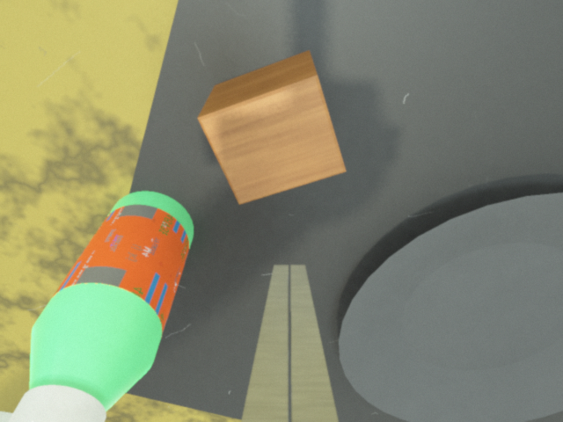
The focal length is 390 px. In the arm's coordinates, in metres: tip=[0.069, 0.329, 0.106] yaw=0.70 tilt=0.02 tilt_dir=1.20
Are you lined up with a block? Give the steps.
Block: at (272, 129)
Spot straight below the gripper: (286, 168)
Offset right in the image ≈ -0.006 m
Offset up in the image ≈ 0.018 m
Image right, in the arm's axes = (cos(yaw), sin(yaw)) = (cos(0.70), sin(0.70)) = (0.765, 0.644)
Image up, in the arm's axes = (-sin(yaw), cos(yaw)) = (-0.644, 0.765)
Move = offset right * image right + offset up * image up = -0.006 * (0.765, 0.644) + 0.018 * (-0.644, 0.765) = (-0.016, 0.010) m
Goal = tip + move = (0.069, 0.329) + (-0.016, 0.010) = (0.053, 0.339) m
Distance to move = sqrt((-0.016)^2 + 0.010^2) = 0.019 m
Lined up (within 0.02 m)? 0.019 < 0.02, so yes
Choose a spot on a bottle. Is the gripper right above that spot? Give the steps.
Bottle: at (107, 312)
Spot straight below the gripper: (286, 168)
Offset right in the image ≈ -0.072 m
Offset up in the image ≈ -0.041 m
Image right, in the arm's axes = (cos(yaw), sin(yaw)) = (cos(0.70), sin(0.70)) = (0.765, 0.644)
Image up, in the arm's axes = (-sin(yaw), cos(yaw)) = (-0.644, 0.765)
Move = offset right * image right + offset up * image up = -0.072 * (0.765, 0.644) + (-0.041) * (-0.644, 0.765) = (-0.029, -0.078) m
Goal = tip + move = (0.069, 0.329) + (-0.029, -0.078) = (0.040, 0.251) m
Distance to move = sqrt((-0.029)^2 + (-0.078)^2) = 0.083 m
Lined up (within 0.02 m)? 0.083 >= 0.02, so no
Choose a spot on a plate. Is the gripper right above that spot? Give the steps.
Plate: at (465, 319)
Spot straight below the gripper: (286, 168)
Offset right in the image ≈ 0.129 m
Offset up in the image ≈ -0.147 m
Image right, in the arm's axes = (cos(yaw), sin(yaw)) = (cos(0.70), sin(0.70)) = (0.765, 0.644)
Image up, in the arm's axes = (-sin(yaw), cos(yaw)) = (-0.644, 0.765)
Move = offset right * image right + offset up * image up = 0.129 * (0.765, 0.644) + (-0.147) * (-0.644, 0.765) = (0.193, -0.029) m
Goal = tip + move = (0.069, 0.329) + (0.193, -0.029) = (0.262, 0.300) m
Distance to move = sqrt(0.193^2 + (-0.029)^2) = 0.195 m
Lined up (within 0.02 m)? 0.195 >= 0.02, so no
